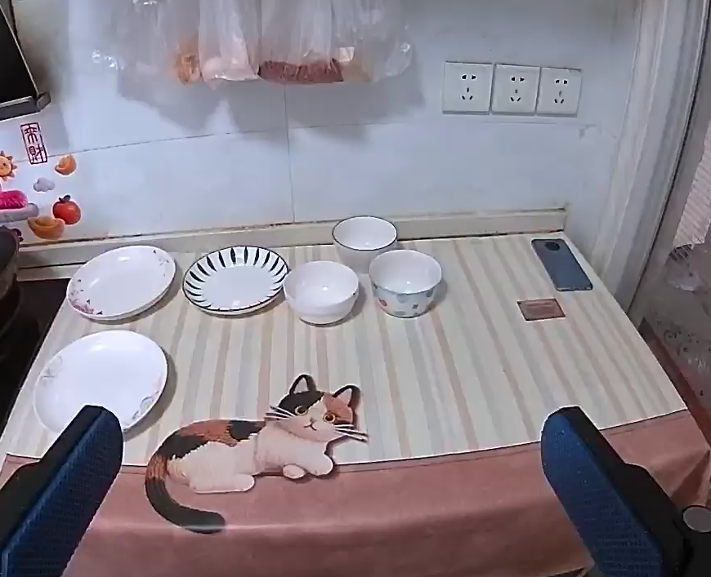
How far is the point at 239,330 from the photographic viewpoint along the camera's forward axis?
2.544 feet

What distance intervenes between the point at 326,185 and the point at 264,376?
0.38 m

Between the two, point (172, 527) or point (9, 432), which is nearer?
point (172, 527)

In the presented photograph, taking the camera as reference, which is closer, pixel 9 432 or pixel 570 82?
pixel 9 432

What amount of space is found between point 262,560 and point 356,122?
0.69 metres

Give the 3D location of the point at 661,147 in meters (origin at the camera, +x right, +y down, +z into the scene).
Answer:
(0.544, -0.241, 0.747)

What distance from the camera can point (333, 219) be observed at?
952 millimetres

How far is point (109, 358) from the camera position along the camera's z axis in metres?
0.72

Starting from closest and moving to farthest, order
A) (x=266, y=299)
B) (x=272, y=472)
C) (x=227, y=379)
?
(x=272, y=472), (x=227, y=379), (x=266, y=299)

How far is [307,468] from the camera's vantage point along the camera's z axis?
0.59 m

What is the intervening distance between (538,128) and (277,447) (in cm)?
71.3

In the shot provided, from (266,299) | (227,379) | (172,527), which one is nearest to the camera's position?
(172,527)

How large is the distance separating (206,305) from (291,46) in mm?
436

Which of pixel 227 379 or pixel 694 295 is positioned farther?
pixel 694 295

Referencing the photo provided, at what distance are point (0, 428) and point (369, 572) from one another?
1.847 ft

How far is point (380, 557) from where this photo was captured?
565 mm

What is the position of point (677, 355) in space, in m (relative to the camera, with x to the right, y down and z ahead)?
(0.662, 0.144, 0.881)

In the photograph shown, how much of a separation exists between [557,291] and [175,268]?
0.68m

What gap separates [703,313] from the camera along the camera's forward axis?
0.82m

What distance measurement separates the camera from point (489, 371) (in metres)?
0.71

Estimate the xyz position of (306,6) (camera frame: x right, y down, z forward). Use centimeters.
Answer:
(-6.6, -39.6, 62.7)

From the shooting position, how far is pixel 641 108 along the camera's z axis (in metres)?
0.73

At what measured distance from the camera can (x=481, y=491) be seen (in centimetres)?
55.8
